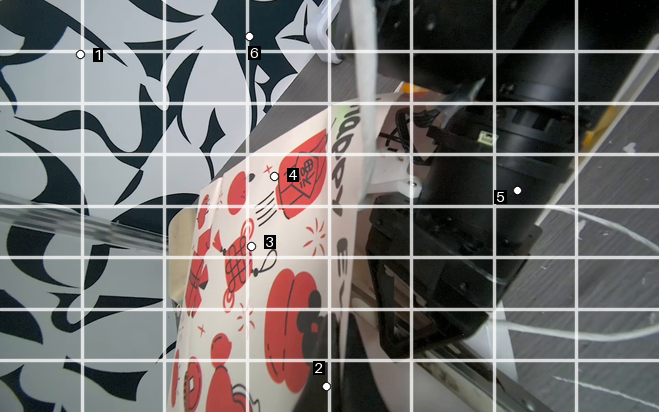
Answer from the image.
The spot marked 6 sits 47.2 cm from the camera.
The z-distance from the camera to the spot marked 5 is 9.9 cm.
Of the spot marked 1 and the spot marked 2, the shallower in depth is the spot marked 2.
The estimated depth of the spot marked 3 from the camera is 18.1 cm.
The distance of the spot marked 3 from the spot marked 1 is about 47.0 cm.
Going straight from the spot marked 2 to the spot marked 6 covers 57.2 cm.
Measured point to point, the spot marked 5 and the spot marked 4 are 15.5 cm apart.
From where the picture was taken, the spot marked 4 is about 18.6 cm away.
